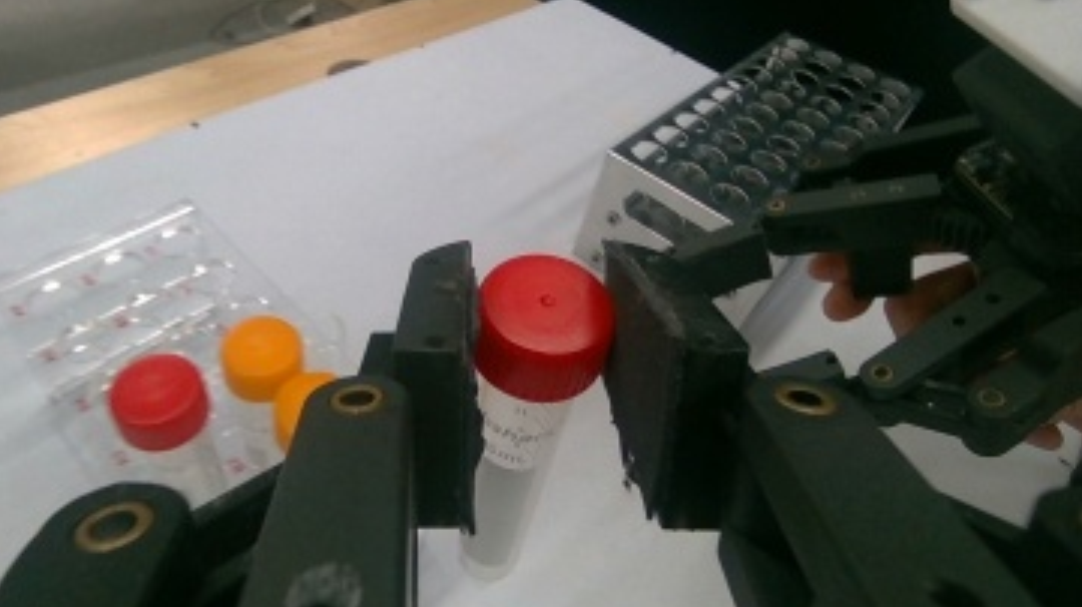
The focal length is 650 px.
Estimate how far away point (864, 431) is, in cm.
6.6
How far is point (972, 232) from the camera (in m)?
0.187
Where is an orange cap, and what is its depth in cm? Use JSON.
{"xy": [262, 347], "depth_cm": 16.5}
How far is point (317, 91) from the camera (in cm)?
46.5
